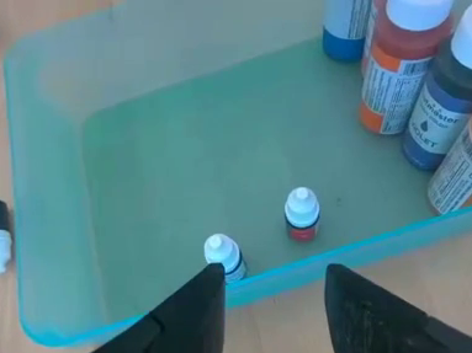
What would you say the width of the white cap near column 301, row 207 is (millimetres)?
=> 17
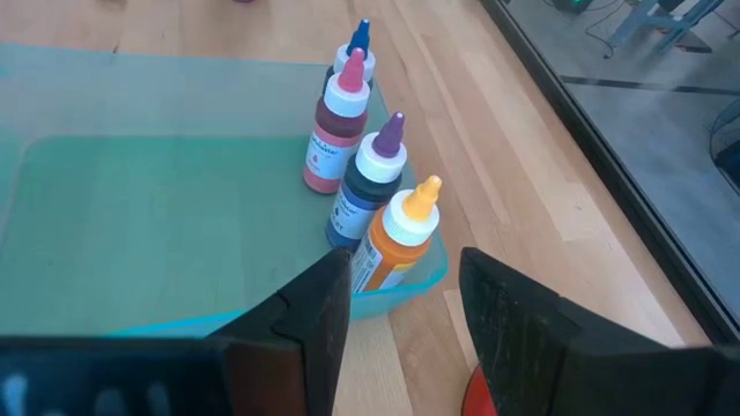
What would you say the width of the pink bottle near column 342, row 102 is (millimetres)?
=> 33
